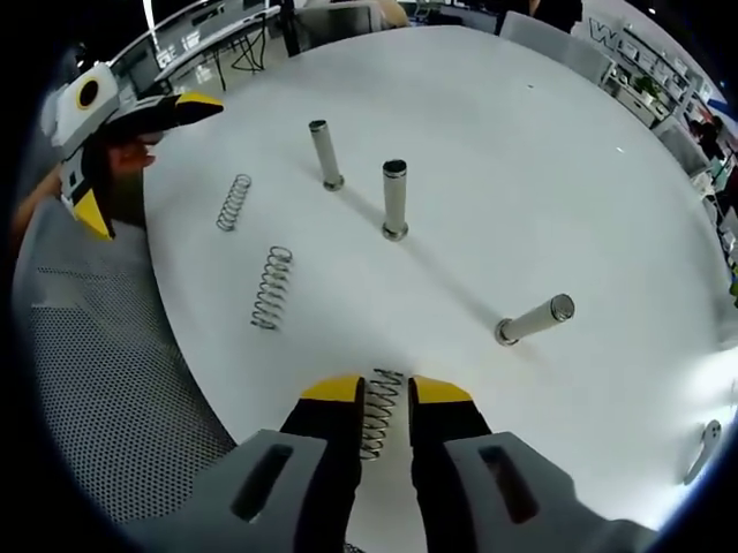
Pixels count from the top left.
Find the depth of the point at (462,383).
Close to 11.9cm.
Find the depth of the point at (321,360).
Close to 12.9cm.
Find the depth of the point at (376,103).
Close to 23.8cm.
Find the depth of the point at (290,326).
Close to 13.8cm.
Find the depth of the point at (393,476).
Close to 9.9cm.
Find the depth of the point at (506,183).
Close to 17.6cm.
